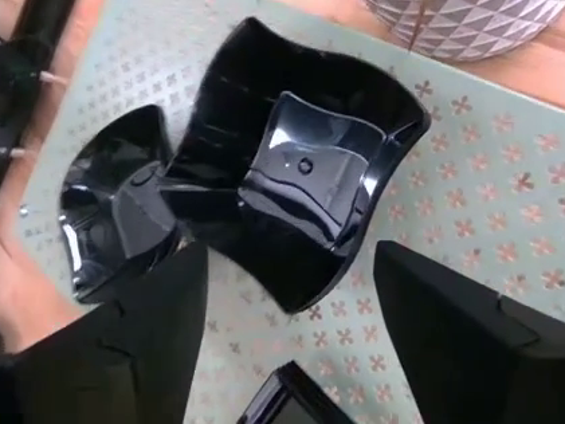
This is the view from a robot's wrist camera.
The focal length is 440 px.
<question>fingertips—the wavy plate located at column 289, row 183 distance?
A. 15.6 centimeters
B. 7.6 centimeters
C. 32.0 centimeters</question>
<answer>B</answer>
